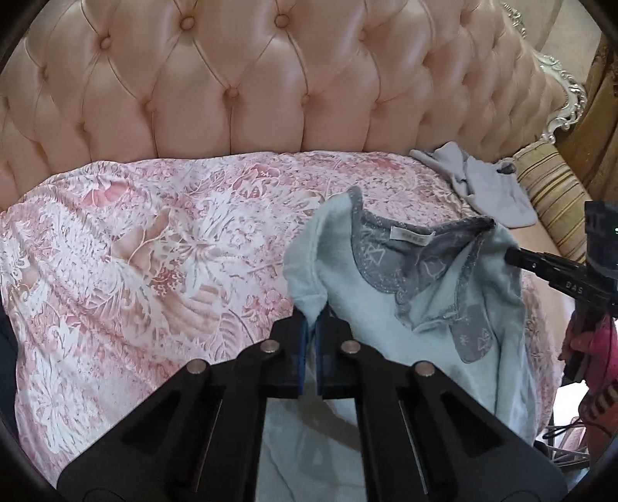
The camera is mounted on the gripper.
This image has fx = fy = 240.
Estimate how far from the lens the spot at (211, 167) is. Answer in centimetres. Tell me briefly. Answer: Roughly 29.1 cm from the viewpoint.
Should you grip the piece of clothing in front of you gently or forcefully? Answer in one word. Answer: Gently
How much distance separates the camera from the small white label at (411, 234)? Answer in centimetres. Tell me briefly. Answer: Looks like 19.1 cm.
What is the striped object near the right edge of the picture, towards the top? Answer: It is a striped cushion.
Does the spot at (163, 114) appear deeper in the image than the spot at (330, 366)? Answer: Yep
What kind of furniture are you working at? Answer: An upholstered bed or sofa
